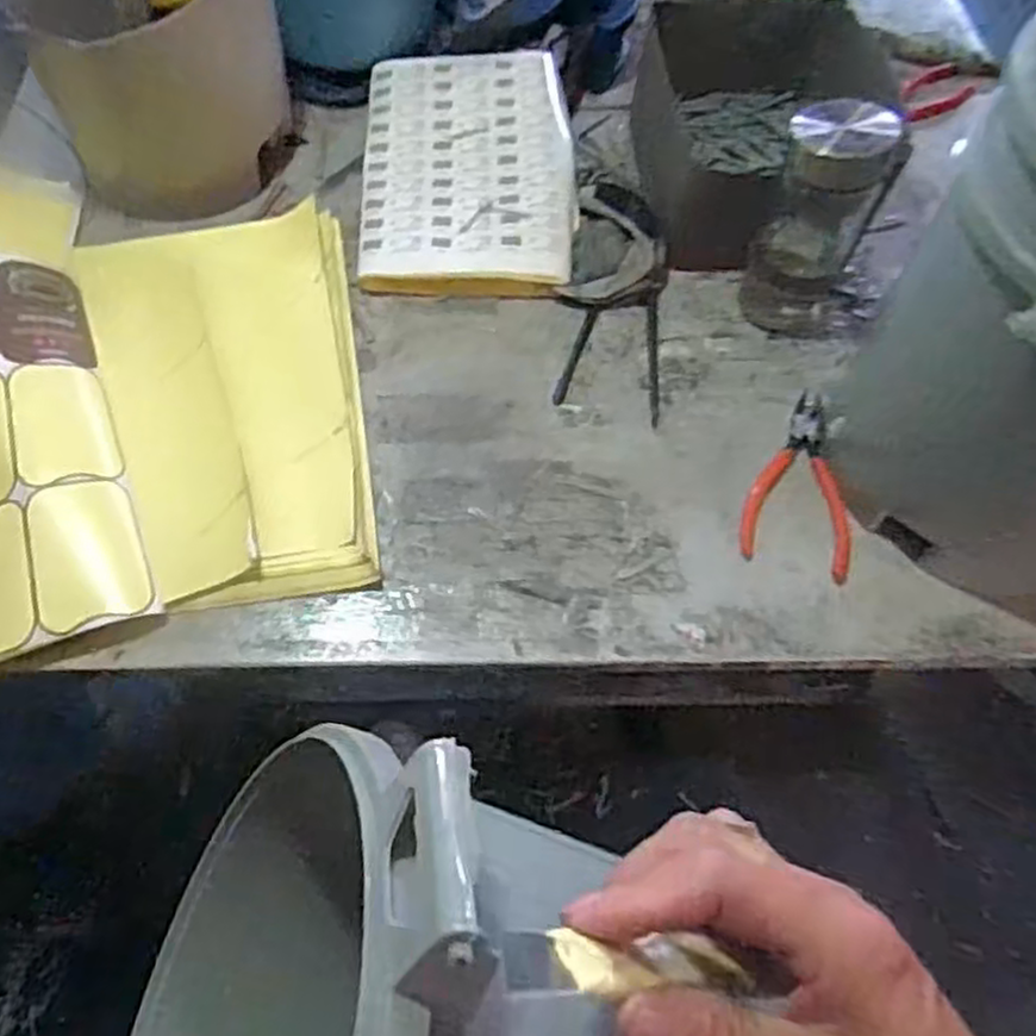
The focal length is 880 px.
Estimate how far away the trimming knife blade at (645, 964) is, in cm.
24.0
